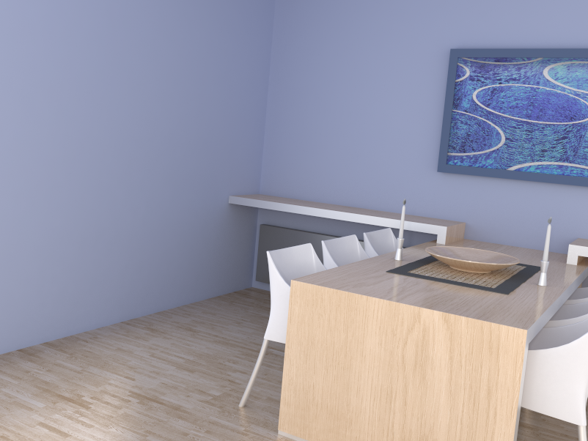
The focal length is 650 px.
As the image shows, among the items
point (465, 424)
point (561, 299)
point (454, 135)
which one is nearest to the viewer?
point (465, 424)

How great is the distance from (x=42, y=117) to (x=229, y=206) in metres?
1.99

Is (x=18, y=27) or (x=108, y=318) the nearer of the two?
(x=18, y=27)

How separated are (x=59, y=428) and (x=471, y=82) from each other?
11.5ft

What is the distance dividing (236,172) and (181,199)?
0.72m

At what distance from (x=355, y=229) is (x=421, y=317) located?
2.71 metres

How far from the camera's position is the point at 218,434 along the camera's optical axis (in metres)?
2.93

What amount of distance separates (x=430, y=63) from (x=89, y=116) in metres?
2.54

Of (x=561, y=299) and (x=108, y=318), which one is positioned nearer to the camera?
(x=561, y=299)

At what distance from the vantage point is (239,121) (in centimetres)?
532

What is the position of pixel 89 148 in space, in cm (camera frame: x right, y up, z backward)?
(-127, 45, -398)

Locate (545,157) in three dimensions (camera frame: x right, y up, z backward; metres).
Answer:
(1.71, 0.43, -4.48)

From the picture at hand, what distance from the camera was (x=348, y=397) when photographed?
110 inches

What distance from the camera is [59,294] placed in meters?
3.94

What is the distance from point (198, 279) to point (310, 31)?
225 centimetres

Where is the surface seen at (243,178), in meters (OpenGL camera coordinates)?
(-0.43, 0.36, -5.49)

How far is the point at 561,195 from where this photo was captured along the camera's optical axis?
4.52 metres

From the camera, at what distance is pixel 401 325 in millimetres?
2657

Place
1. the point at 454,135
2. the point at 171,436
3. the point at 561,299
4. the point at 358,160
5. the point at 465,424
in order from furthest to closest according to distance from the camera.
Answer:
the point at 358,160, the point at 454,135, the point at 561,299, the point at 171,436, the point at 465,424

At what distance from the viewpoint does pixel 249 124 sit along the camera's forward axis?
5.46 metres

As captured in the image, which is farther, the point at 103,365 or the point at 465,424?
the point at 103,365

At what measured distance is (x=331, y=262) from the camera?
363cm

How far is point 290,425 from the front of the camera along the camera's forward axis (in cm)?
295
